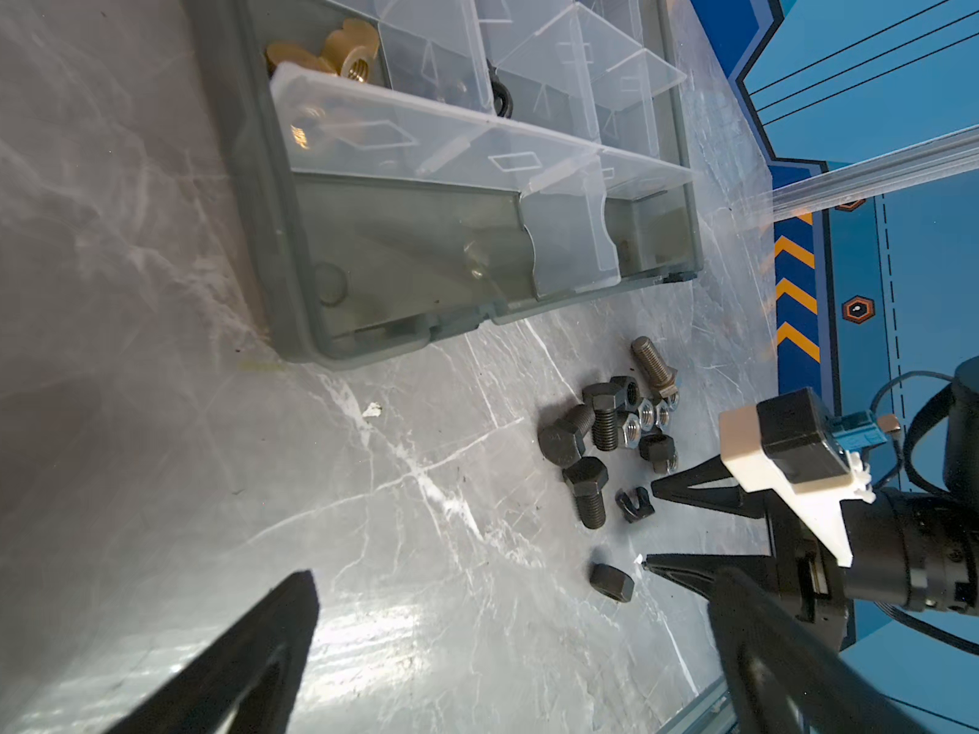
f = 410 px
> State the lateral offset of the loose bolts at column 586, row 487 with respect to the gripper tips. Give it in m. Just the number. Count left as positive.
-0.044
> If the gripper moves 0.3 m in the direction it points, is it still short of the loose bolts at column 586, row 487, or not? Yes or no?
No
